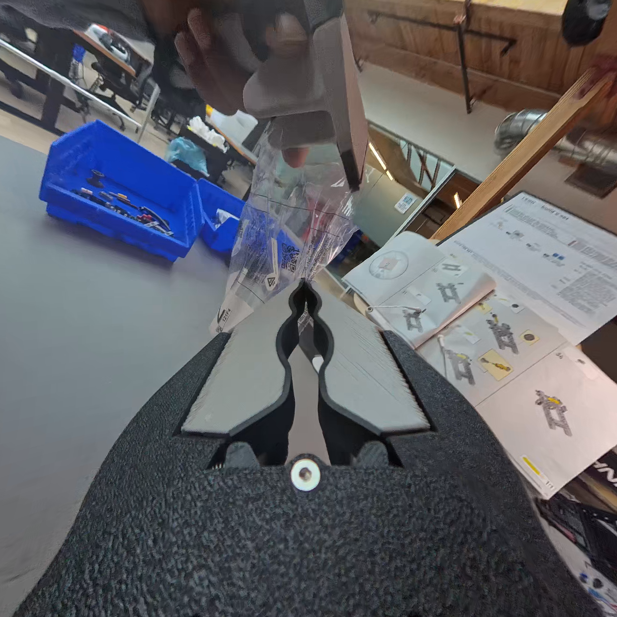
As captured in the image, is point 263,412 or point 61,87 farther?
point 61,87

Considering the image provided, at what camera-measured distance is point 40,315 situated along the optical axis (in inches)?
10.84

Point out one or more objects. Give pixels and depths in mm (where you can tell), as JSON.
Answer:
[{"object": "grey table", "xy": [84, 317], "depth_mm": 305}, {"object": "clear plastic bag", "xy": [287, 234]}, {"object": "open instruction booklet", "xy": [467, 317], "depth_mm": 459}]

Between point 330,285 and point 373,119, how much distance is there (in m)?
3.03

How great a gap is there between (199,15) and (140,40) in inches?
2.92

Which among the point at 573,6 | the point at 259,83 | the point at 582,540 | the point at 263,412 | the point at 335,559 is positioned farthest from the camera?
the point at 573,6

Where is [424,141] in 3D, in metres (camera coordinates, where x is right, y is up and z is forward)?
(1.771, 2.558, 3.958)

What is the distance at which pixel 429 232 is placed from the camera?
156.52 inches

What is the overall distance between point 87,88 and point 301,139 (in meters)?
4.28

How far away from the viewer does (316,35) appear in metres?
0.11

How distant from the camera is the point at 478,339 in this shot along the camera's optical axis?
17.14 inches

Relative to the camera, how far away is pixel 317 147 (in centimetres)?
15.3

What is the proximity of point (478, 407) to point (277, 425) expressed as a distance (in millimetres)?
439

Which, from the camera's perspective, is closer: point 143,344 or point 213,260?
point 143,344

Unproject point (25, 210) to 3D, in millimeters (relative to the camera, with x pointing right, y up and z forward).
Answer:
(-406, 140, 371)

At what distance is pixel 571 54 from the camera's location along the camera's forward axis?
2.60 metres

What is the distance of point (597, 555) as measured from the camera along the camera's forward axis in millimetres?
352

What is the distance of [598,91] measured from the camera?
191.4cm
